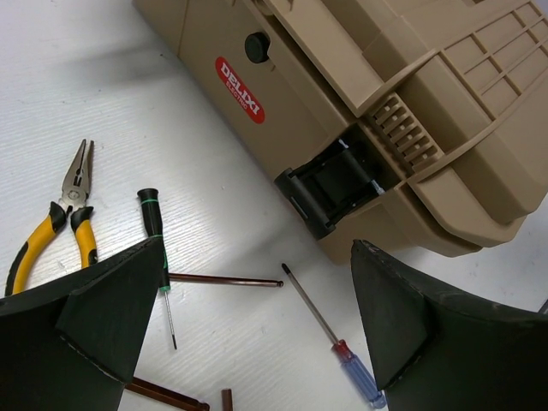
Seen from the wrist camera, is moving the blue-handled screwdriver @ (358, 373) toward the thin black-capped driver @ (151, 214) a move to the right or to the left?
Left

As the camera sees it, how much left or right, up or down, and forward or back does the reddish-brown rod @ (224, 279) need to travel to get to the blue-handled screwdriver @ (358, 373)? Report lengths in centimetres.
13.3 cm right, then 9.7 cm down, then 0.9 cm forward

Is the tan ribbed plastic toolbox @ (411, 95) sitting left or right of the thin black-capped driver @ (151, 214) in the photo?
Right

For reaching the tan ribbed plastic toolbox @ (411, 95), does the reddish-brown rod @ (224, 279) go up or down in the picture?
Up

Suppose the gripper extends 17 cm forward. Do the fingertips end up short of the point level with the thin black-capped driver @ (151, 214)? Write 1 for yes and 0 for no.
0

